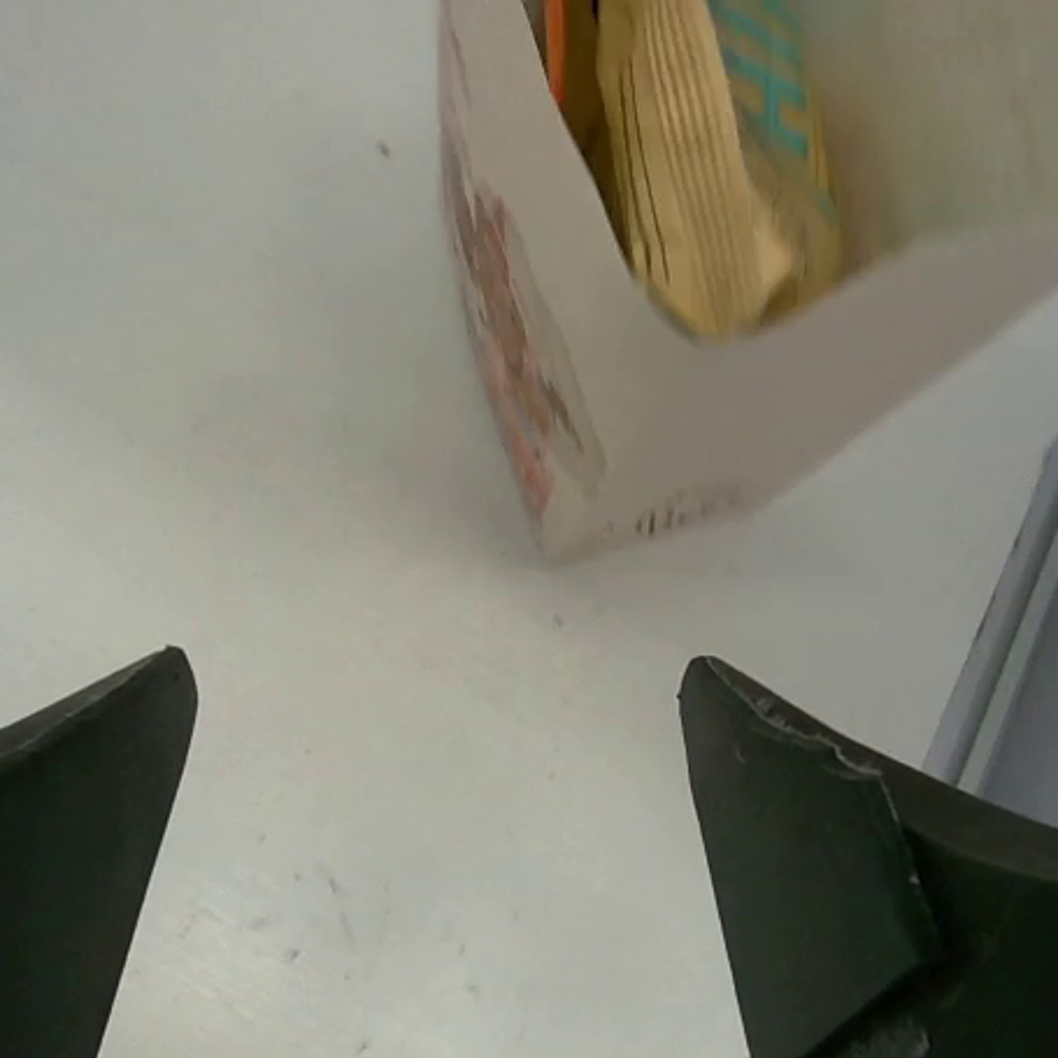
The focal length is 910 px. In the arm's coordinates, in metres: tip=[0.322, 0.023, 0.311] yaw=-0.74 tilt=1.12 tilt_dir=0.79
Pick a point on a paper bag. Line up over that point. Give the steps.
Paper bag: at (968, 87)
Going straight down, the gripper lands at: (420, 745)
Offset right in the image ≈ 0.143 m
Offset up in the image ≈ 0.166 m
Image right, in the arm's axes = (cos(yaw), sin(yaw)) = (cos(-0.74), sin(-0.74)) = (0.738, -0.674)
Image up, in the arm's axes = (-sin(yaw), cos(yaw)) = (0.674, 0.738)
Move = offset right × image right + offset up × image up = 0.143 × (0.738, -0.674) + 0.166 × (0.674, 0.738) = (0.217, 0.026) m
Target = tip + move = (0.322, 0.023) + (0.217, 0.026) = (0.539, 0.049) m
Length of the move = √(0.217² + 0.026²) = 0.219 m
Lined up to begin with (within 0.02 m)? 0.219 ≥ 0.02, so no
